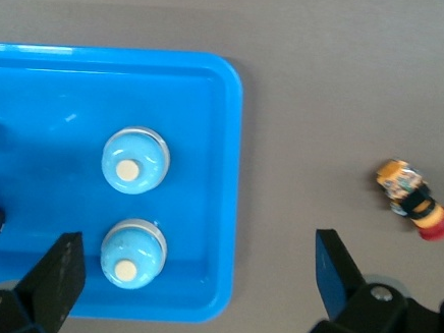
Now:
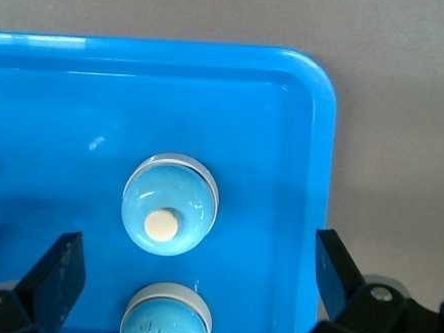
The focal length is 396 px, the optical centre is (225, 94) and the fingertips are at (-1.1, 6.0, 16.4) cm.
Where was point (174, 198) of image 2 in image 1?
[137, 153]
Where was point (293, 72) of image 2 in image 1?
[216, 70]
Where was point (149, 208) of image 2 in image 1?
[119, 160]
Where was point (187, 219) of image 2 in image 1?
[145, 168]
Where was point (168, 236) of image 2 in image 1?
[131, 178]
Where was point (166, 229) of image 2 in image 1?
[130, 173]
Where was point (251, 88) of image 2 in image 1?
[190, 81]
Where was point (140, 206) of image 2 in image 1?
[113, 159]
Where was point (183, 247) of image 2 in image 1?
[143, 188]
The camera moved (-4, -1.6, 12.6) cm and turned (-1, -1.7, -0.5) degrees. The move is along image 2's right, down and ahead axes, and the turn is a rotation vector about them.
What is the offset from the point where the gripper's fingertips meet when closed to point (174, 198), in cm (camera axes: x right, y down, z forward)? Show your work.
Same point in image 1: (137, 153)
Lens distortion: small
Without the rotation = (137, 153) rotated by (1, 1.7, 0.5) degrees = (149, 145)
Disparity in y = 145 - 198 = -53 px
Pixels from centre = 145 - 94 = 51 px
Depth = (focal length · move down - pixels from centre · move ahead) / disparity = (396 · (-1.6) - 51 · 12.6) / (-53) = (-633.6 - 642.6) / (-53) = -1276.2 / (-53) = 24.1 cm
Right of the camera = (x - centre x) · depth / focal length = (174 - 225) · 24.1 / 396 = -3.1 cm
Down from the camera = (y - centre y) · depth / focal length = (198 - 94) · 24.1 / 396 = 6.3 cm
Offset = (right, down, depth) - fingertips = (-3.1, 6.3, 24.1) - (-1.1, 6.0, 16.4) = (-2.0, 0.3, 7.7) cm
Would closing now pinch that exact spot? no
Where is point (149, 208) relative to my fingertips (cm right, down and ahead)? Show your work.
Same point in image 1: (119, 160)
Lens distortion: small
Without the rotation = (119, 160) rotated by (1, 1.7, 0.5) degrees = (131, 152)
Disparity in y = 152 - 208 = -56 px
Pixels from centre = 152 - 94 = 58 px
Depth = (focal length · move down - pixels from centre · move ahead) / disparity = (396 · (-1.6) - 58 · 12.6) / (-56) = (-633.6 - 730.8) / (-56) = -1364.4 / (-56) = 24.4 cm
Right of the camera = (x - centre x) · depth / focal length = (149 - 225) · 24.4 / 396 = -4.7 cm
Down from the camera = (y - centre y) · depth / focal length = (208 - 94) · 24.4 / 396 = 7.0 cm
Offset = (right, down, depth) - fingertips = (-4.7, 7.0, 24.4) - (-1.1, 6.0, 16.4) = (-3.6, 1.0, 8.0) cm
Would closing now pinch that exact spot? no
